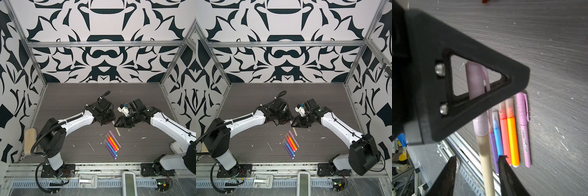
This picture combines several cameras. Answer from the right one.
Robot, how far are your fingertips from the pale pink pen cap at (x=475, y=79), in millimetres? Number only. 65
